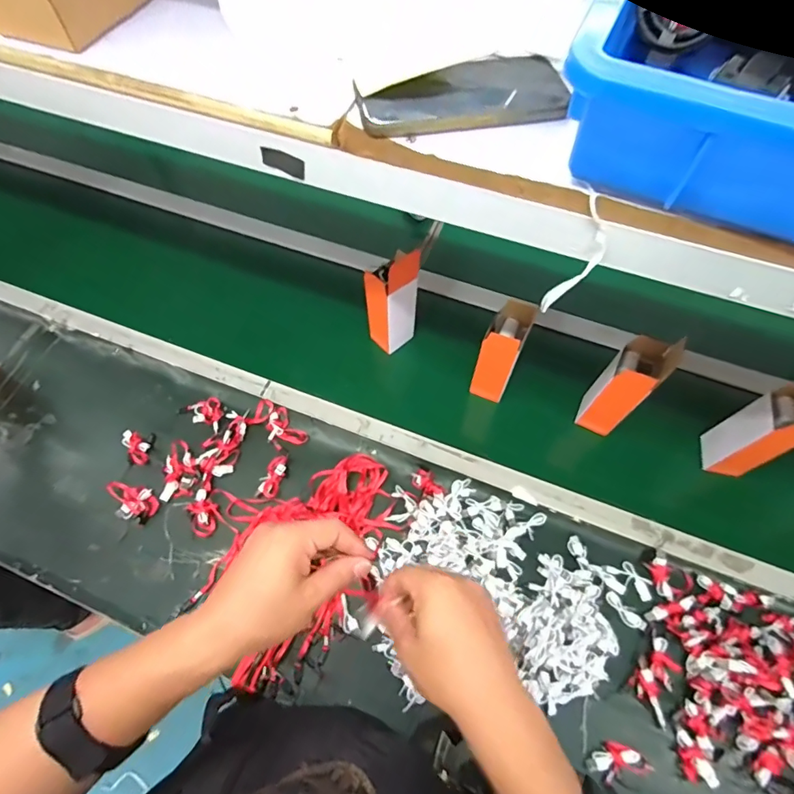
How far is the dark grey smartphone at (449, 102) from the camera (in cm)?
36.1
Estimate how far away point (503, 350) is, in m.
0.752
